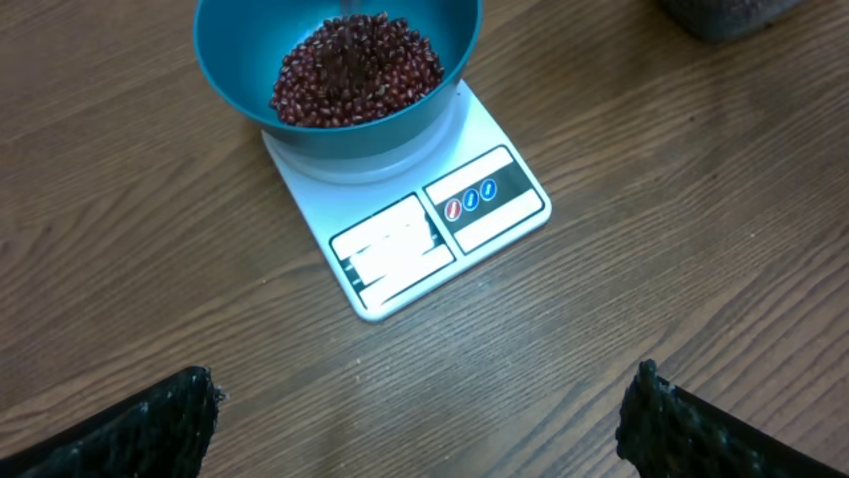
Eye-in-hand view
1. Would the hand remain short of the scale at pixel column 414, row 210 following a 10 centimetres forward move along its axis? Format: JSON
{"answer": true}
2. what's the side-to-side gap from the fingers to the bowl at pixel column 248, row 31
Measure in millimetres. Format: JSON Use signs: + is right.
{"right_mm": -117}
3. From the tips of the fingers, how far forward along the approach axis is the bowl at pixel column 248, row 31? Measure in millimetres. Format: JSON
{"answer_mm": 244}
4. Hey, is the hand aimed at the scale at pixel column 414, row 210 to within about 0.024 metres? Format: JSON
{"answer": false}
